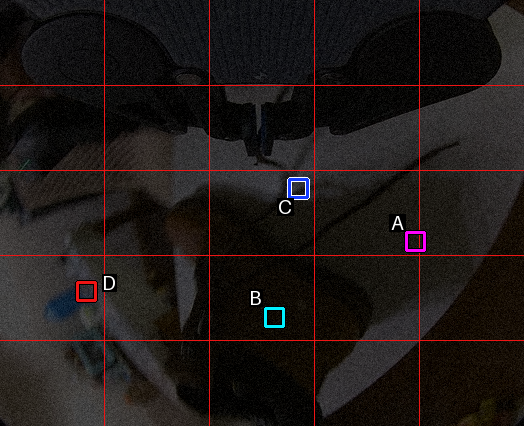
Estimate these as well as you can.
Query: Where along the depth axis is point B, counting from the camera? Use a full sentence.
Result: Relative to the camera, point B sits at a depth of 16.9cm.
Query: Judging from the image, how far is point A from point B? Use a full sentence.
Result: The distance of point A from point B is about 13.3cm.
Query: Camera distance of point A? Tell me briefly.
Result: In camera coordinates, point A has a depth of 18.0cm.
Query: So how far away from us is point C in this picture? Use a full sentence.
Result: As far as I can tell, point C is 23.3cm from the camera.
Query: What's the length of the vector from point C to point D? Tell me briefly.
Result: Straight-line distance, point C to point D: 134.7cm.
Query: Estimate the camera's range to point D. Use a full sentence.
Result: Seen from the camera, point D lies at a depth of 102.7cm.
